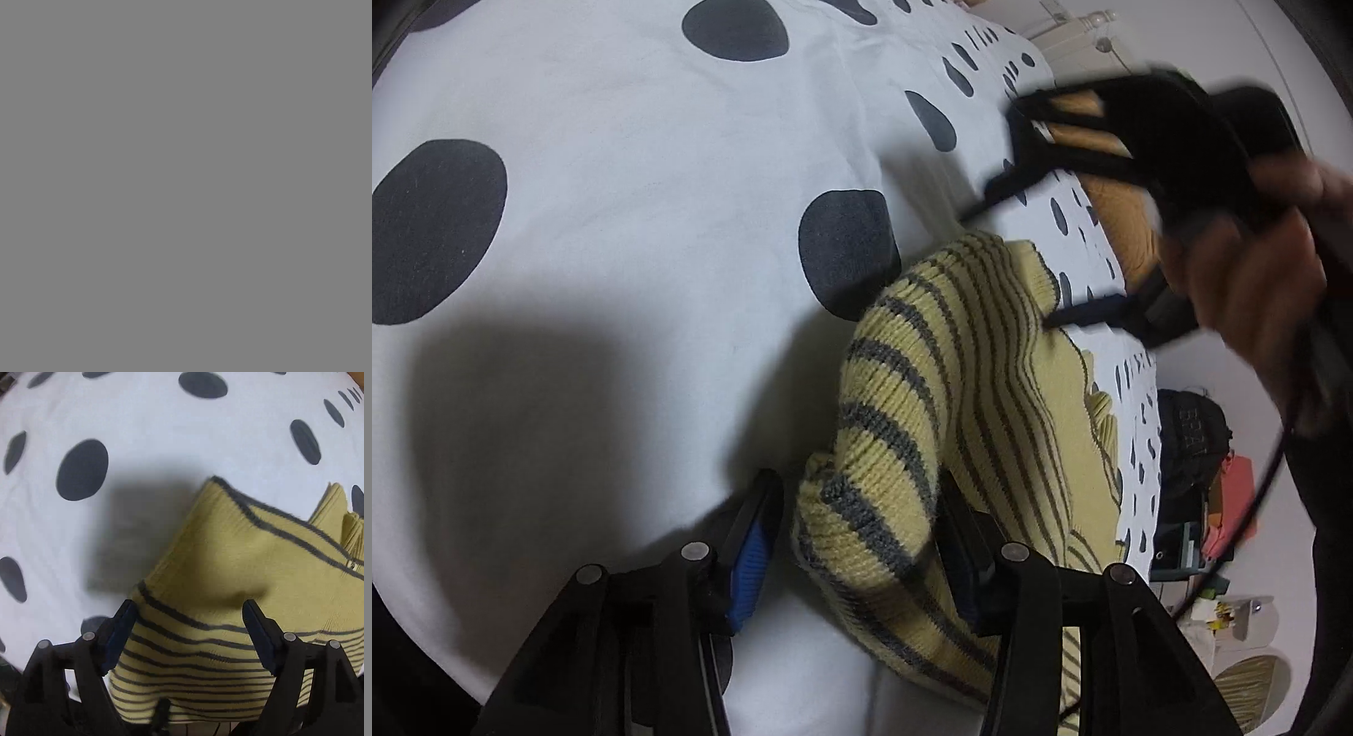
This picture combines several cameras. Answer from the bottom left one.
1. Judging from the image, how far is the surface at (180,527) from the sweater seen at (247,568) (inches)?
As the crow flies, the surface at (180,527) to the sweater seen at (247,568) is 2.7 in.
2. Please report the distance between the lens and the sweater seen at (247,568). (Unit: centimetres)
In camera coordinates, the sweater seen at (247,568) has a depth of 14.4 cm.
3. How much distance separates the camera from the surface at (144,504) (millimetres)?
Along the camera's viewing axis, the surface at (144,504) is 140 mm out.
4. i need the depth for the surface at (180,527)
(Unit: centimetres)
The distance from the camera to the surface at (180,527) is 14.4 cm.
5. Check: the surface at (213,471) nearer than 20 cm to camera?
yes
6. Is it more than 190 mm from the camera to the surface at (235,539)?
no
